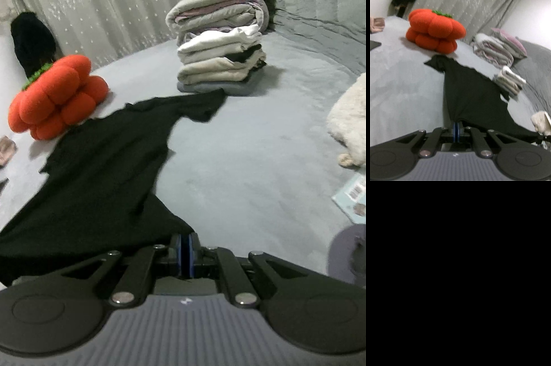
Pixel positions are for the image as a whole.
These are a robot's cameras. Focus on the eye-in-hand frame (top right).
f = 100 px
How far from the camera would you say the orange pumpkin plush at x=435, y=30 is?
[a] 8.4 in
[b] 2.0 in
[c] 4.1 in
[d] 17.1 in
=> [d]
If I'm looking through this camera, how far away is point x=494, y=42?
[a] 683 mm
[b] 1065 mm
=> [b]
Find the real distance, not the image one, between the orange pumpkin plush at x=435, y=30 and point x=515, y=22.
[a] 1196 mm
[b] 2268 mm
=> [b]
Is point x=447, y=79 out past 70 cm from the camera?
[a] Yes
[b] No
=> [b]
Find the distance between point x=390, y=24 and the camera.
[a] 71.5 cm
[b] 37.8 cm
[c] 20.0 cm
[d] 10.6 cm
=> [a]
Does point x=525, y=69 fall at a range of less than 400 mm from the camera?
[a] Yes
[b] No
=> [b]
